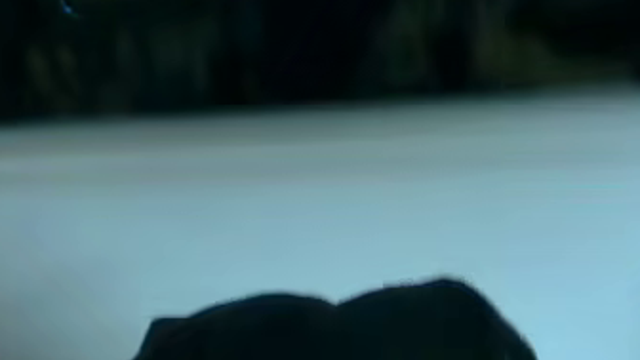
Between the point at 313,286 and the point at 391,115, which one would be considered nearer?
the point at 391,115

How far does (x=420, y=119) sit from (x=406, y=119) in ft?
0.034

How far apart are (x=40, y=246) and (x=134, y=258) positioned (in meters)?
0.088

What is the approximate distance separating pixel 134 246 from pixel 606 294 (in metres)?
0.451

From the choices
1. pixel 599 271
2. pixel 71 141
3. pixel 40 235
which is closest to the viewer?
pixel 71 141

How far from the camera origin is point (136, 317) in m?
0.610

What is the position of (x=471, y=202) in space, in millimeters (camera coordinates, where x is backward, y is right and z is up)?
(-548, 129, -20)

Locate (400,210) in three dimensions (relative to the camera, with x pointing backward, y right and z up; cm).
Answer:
(-54.9, 6.9, -2.7)

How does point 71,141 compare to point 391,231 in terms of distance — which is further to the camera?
point 391,231

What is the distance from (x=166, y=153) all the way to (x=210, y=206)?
63 millimetres

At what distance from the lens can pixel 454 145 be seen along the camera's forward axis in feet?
1.694

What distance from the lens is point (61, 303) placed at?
59.7 cm

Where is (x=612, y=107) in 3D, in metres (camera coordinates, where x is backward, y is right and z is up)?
(-0.506, 0.227, 0.056)

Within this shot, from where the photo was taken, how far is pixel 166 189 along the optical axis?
528mm

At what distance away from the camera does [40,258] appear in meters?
0.566

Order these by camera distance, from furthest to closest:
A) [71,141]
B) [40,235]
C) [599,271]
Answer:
[599,271]
[40,235]
[71,141]

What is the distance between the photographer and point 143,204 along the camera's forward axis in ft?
1.756

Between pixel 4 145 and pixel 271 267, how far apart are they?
10.23 inches

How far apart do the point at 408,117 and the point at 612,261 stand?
0.815 ft

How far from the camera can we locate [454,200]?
54.6 centimetres

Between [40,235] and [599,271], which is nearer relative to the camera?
[40,235]

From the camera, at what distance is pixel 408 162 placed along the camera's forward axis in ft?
1.712

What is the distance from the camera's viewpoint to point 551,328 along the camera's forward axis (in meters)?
0.635
